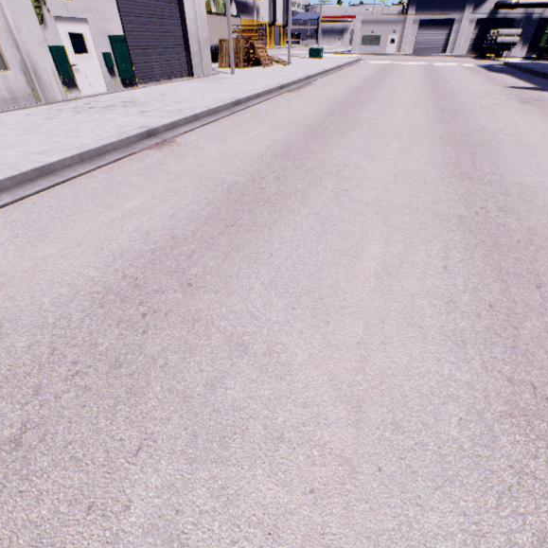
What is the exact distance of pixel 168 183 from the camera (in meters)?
5.53

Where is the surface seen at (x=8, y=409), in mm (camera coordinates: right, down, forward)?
(-1894, 962, 2222)

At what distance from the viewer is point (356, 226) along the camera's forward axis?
4.26m

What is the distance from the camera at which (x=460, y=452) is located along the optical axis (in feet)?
6.41

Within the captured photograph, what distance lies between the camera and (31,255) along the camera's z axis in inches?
147

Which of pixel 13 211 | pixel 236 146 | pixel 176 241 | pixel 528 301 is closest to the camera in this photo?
pixel 528 301

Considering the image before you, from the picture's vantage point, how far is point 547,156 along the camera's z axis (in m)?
6.78

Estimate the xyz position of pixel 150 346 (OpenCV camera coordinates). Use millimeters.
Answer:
(-1063, 623, 2641)

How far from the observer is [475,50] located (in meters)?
45.9

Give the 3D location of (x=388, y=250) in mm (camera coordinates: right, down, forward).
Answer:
(1449, -303, 3789)

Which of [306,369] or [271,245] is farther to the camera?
[271,245]

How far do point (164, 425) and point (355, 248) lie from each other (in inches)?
111

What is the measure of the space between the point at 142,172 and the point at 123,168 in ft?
1.64

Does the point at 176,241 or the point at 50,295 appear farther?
the point at 176,241

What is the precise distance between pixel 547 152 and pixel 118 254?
9.40 meters

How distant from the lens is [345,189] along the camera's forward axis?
529 centimetres

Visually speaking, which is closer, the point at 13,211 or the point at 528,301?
the point at 528,301

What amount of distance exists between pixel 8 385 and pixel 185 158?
5457 millimetres

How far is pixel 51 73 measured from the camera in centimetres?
1089

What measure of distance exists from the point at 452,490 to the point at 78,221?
5.08 m

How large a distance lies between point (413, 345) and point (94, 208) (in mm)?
4796

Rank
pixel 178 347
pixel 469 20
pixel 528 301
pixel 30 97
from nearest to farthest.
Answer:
pixel 178 347 → pixel 528 301 → pixel 30 97 → pixel 469 20

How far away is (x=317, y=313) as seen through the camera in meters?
2.93
